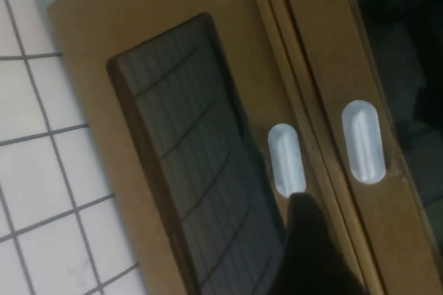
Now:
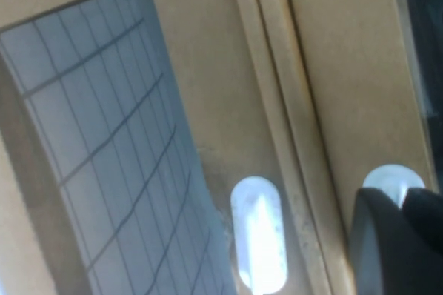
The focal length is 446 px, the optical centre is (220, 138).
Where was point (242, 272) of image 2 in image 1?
[278, 186]
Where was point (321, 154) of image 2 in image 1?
[317, 104]
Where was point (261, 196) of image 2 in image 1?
[286, 134]
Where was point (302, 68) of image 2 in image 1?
[301, 55]
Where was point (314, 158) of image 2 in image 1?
[313, 106]
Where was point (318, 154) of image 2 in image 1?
[315, 104]
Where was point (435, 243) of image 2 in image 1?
on the gripper
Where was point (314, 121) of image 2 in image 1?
[311, 84]
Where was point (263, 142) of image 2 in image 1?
[283, 102]
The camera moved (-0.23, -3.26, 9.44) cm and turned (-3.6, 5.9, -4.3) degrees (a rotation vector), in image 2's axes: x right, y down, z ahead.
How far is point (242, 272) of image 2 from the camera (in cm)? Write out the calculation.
Match in image 1: (278, 186)
Lens distortion: small
With the camera's turn undone = (278, 186) rotated by (3.6, -5.9, 4.3) degrees = (229, 160)
Disparity in y = 160 - 272 = -112 px
Pixels from centre = 160 - 138 = 22 px
Depth = (focal length * move down - pixels from centre * move ahead) / disparity = (446 * (-3.26) - 22 * 9.44) / (-112) = (-1453.96 - 207.68) / (-112) = -1661.64 / (-112) = 14.8 cm
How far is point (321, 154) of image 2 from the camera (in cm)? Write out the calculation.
Match in image 1: (317, 104)
Lens distortion: small
With the camera's turn undone = (317, 104) rotated by (3.6, -5.9, 4.3) degrees = (274, 82)
Disparity in y = 82 - 154 = -72 px
Pixels from centre = 82 - 138 = -56 px
Depth = (focal length * move down - pixels from centre * move ahead) / disparity = (446 * (-3.26) - (-56) * 9.44) / (-72) = (-1453.96 - (-528.64)) / (-72) = -925.32 / (-72) = 12.9 cm
